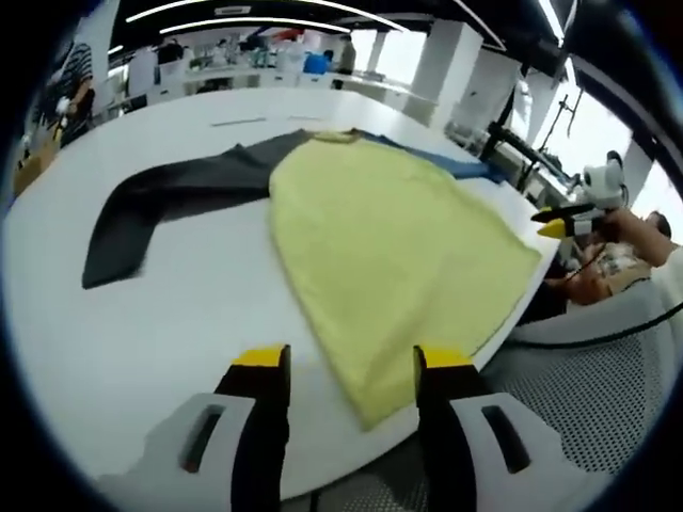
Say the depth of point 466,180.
Somewhere near 42.5 cm.

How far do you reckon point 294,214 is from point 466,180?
About 38.7 cm.

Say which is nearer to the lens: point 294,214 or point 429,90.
Closer: point 294,214

